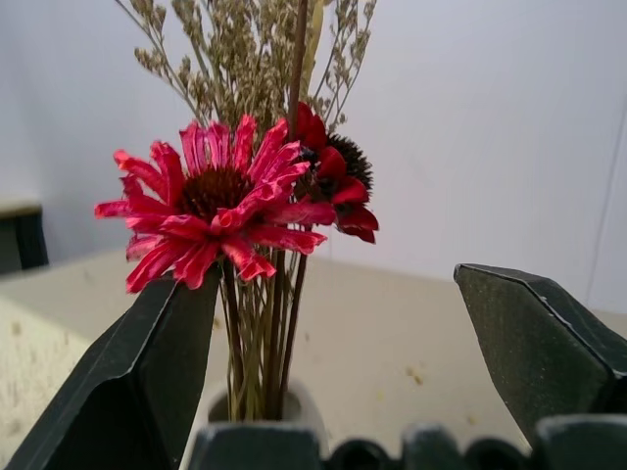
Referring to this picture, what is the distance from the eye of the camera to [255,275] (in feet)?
0.27

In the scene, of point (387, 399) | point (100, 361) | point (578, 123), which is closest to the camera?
point (100, 361)

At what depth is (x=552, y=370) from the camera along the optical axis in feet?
0.22

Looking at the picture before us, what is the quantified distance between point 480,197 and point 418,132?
0.445 ft

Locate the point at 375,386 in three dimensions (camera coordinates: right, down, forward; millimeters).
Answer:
(65, 145, 370)

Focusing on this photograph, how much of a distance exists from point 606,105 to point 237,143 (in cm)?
55.9

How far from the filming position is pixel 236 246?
89 mm

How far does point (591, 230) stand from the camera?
0.51 m

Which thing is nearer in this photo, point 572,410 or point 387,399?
point 572,410

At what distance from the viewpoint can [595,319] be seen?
0.219 feet

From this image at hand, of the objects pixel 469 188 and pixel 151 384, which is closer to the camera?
pixel 151 384

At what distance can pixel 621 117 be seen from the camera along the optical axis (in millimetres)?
478

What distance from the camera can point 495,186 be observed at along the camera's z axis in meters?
0.56

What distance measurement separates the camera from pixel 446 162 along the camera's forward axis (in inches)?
23.28

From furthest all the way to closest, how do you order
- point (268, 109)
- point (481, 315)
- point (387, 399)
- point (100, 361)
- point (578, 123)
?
1. point (578, 123)
2. point (387, 399)
3. point (268, 109)
4. point (481, 315)
5. point (100, 361)

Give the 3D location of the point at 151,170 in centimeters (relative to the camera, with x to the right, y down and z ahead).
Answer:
(-4.2, -1.7, 10.4)

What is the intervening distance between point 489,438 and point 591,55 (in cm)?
59.2

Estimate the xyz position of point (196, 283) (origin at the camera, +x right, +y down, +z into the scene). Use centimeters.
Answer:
(-2.3, 1.0, 8.0)

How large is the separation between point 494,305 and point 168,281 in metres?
0.07

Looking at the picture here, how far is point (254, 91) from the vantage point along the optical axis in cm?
14.5

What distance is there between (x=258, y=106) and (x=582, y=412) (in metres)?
0.13

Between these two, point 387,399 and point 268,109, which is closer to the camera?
point 268,109

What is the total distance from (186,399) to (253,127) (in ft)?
0.25
